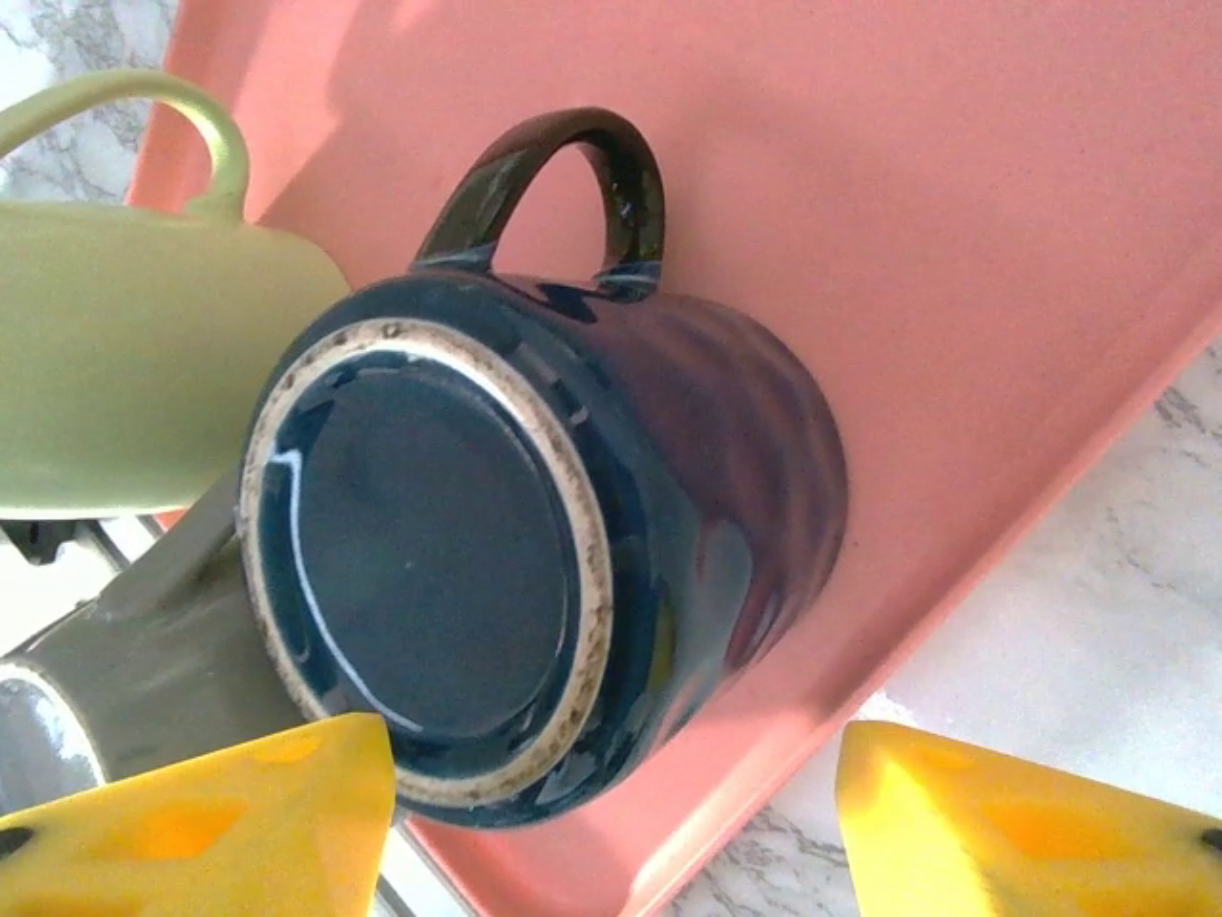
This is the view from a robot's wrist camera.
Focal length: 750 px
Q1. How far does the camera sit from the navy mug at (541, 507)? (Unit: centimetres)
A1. 9.3 cm

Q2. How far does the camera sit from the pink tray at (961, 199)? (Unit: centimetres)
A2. 14.2 cm

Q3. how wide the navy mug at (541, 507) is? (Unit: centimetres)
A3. 10.4 cm

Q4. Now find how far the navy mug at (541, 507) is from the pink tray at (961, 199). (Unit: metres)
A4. 0.105 m

